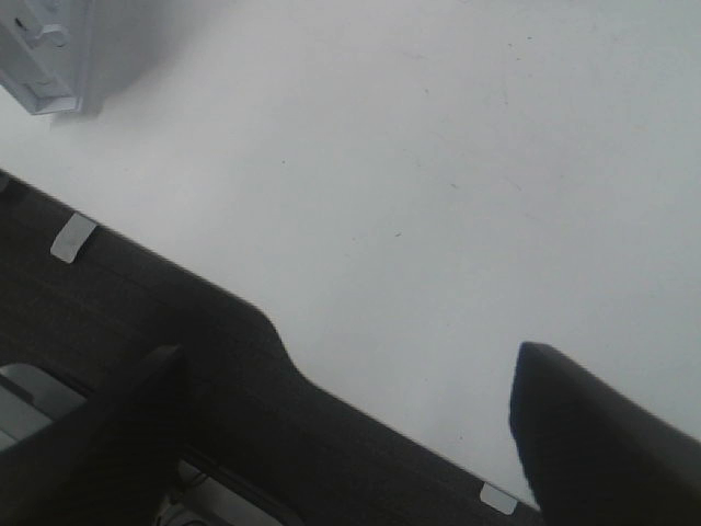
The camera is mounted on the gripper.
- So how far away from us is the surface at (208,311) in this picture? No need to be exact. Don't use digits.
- One hundred ten centimetres.
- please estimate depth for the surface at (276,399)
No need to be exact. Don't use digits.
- One hundred four centimetres.
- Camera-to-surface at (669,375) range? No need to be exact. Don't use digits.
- Thirty-three centimetres.
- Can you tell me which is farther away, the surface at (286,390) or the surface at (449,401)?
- The surface at (286,390).
